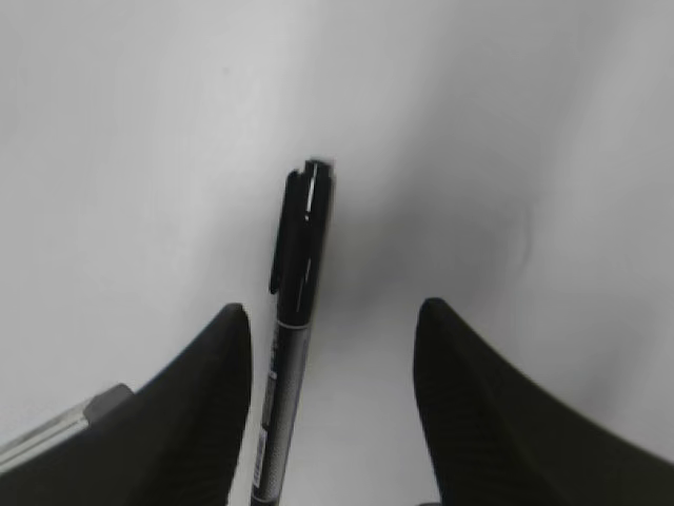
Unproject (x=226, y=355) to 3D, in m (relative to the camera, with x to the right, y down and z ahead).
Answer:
(-0.021, 0.023, 0.096)

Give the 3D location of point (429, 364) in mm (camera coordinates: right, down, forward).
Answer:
(18, 27, 106)

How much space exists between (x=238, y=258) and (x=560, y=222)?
0.10m

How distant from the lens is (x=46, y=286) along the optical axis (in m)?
0.16

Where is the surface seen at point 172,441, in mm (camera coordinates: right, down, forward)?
(-22, 27, 68)

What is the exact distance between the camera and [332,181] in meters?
0.15

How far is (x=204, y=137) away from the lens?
0.488 feet

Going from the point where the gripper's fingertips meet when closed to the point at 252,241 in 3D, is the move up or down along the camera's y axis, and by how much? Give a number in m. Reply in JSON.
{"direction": "up", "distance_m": 0.023}

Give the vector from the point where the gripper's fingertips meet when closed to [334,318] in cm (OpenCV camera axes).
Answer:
(0.0, 0.1, 4.1)

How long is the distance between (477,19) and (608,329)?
0.333 ft

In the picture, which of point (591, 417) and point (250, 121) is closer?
point (250, 121)

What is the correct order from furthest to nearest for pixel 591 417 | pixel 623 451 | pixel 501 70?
pixel 591 417 > pixel 501 70 > pixel 623 451

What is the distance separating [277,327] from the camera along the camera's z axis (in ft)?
0.52

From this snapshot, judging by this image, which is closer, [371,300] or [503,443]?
[503,443]

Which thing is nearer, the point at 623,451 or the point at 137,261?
the point at 623,451

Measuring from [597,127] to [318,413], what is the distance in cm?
12.2

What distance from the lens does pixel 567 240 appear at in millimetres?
156

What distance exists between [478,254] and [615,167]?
0.05m

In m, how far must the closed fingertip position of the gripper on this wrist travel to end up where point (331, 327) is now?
0.04

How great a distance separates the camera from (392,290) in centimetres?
16.0

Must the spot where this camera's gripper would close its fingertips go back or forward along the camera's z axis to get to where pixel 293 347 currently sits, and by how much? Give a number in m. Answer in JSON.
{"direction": "forward", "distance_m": 0.035}

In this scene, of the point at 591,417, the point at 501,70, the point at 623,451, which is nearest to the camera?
the point at 623,451

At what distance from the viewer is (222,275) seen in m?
0.16

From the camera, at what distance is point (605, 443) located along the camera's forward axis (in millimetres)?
67

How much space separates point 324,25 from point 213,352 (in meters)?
0.09

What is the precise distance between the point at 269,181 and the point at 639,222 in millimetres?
110

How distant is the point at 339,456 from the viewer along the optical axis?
174mm
